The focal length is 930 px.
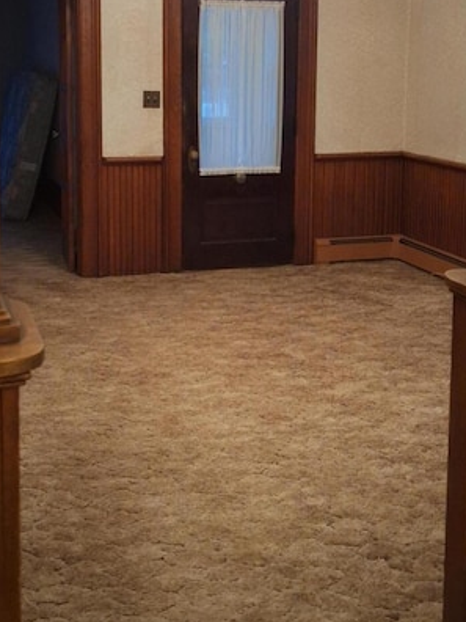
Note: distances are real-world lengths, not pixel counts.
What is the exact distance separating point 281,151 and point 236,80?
62cm

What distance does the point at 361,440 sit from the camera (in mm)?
3866

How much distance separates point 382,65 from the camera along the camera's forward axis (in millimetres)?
6642

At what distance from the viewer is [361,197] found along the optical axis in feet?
22.5

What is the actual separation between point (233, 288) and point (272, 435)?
2333mm

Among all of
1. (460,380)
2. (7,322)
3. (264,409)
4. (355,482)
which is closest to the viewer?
(7,322)

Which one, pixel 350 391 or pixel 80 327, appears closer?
pixel 350 391

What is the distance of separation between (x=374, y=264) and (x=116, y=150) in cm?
208

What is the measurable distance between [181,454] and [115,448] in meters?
0.27

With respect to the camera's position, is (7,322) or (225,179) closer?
(7,322)

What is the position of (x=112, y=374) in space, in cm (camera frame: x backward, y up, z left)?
(-455, -30, 58)

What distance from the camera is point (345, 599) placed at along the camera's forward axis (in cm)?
283

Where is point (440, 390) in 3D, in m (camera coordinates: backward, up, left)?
(-4.39, -0.36, -0.96)

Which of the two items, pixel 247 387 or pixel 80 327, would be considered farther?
pixel 80 327

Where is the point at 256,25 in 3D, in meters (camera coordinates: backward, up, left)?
(-6.31, 1.98, -0.17)

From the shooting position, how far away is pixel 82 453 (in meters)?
3.73

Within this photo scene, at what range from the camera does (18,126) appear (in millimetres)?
8764

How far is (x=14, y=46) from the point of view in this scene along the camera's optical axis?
10.1 m

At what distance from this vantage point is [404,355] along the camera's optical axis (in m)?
4.86

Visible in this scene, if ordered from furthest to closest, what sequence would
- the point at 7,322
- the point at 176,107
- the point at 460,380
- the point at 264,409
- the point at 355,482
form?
1. the point at 176,107
2. the point at 264,409
3. the point at 355,482
4. the point at 460,380
5. the point at 7,322

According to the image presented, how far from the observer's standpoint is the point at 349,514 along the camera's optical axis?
130 inches

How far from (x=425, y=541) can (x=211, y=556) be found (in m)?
0.71

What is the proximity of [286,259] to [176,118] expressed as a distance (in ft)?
4.39
